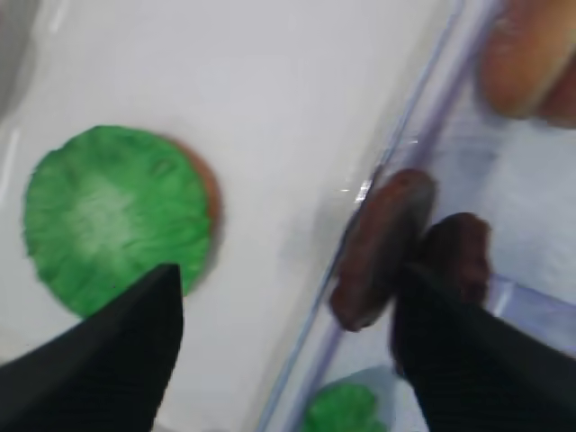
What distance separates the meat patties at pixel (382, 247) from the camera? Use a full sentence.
The meat patties at pixel (382, 247) sits 208 mm from the camera.
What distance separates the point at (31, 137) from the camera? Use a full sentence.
The point at (31, 137) sits 295 mm from the camera.
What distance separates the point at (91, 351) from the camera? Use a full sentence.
The point at (91, 351) sits 75 mm from the camera.
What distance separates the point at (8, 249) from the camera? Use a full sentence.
The point at (8, 249) sits 303 mm from the camera.
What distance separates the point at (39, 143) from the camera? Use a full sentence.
The point at (39, 143) sits 295 mm from the camera.
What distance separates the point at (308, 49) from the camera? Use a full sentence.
The point at (308, 49) sits 279 mm from the camera.
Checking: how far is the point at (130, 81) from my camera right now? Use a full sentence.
The camera sees the point at (130, 81) at a depth of 287 mm.
